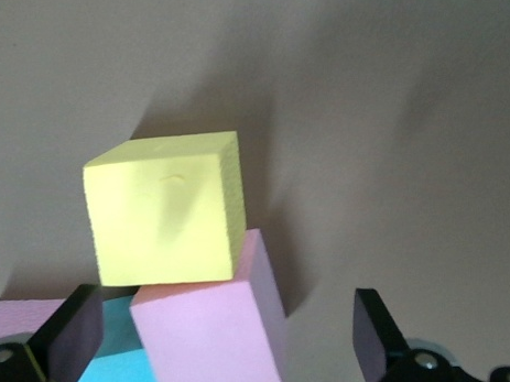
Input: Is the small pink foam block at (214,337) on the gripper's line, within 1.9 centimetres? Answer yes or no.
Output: No
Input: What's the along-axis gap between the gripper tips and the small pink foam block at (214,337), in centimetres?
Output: 3.3 centimetres
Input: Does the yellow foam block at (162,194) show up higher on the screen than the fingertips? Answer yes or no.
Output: Yes
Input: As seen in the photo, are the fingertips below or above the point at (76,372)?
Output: Above
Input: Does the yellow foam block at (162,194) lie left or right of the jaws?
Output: Left
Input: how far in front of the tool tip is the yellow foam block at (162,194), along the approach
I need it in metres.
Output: 0.025 metres
